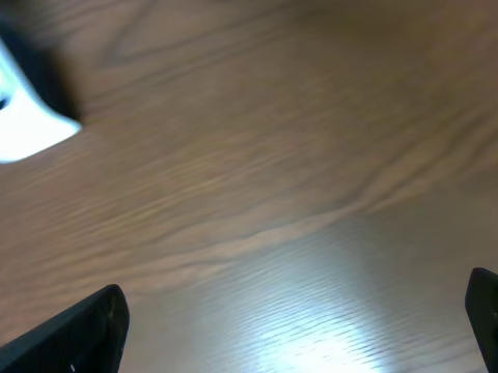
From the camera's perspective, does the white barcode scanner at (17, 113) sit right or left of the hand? Left.
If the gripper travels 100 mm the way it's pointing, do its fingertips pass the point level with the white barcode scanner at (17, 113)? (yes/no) No.
